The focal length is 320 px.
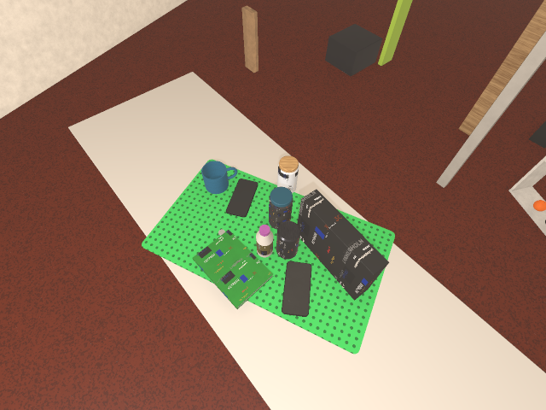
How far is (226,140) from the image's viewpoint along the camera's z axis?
4.045 feet

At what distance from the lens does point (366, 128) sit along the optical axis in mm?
2343

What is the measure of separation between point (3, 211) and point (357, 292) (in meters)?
2.111

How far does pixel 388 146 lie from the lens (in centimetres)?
224.6

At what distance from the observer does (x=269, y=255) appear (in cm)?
96.6

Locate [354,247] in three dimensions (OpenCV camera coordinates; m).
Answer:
(0.197, 0.102, 0.773)

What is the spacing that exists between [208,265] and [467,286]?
1.461 m

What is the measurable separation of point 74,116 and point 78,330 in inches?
62.75

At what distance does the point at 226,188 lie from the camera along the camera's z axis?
1.098m

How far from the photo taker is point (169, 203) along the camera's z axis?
3.502ft

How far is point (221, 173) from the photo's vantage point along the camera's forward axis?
112.0cm

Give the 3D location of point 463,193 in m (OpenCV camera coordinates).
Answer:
(1.213, -0.073, 2.031)

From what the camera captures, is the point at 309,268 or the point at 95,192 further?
the point at 95,192

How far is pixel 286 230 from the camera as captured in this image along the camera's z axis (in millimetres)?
880

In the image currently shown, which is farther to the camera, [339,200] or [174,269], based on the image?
[339,200]

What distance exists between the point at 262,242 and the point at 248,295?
0.151 m

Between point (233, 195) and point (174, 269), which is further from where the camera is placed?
point (233, 195)
